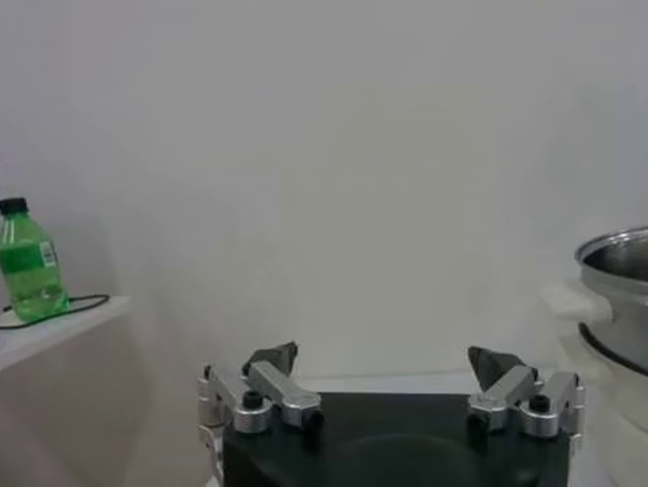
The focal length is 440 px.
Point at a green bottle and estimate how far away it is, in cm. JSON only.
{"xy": [29, 261], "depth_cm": 59.5}
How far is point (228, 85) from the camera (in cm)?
68.4
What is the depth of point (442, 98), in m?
0.619
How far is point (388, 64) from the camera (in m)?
0.625
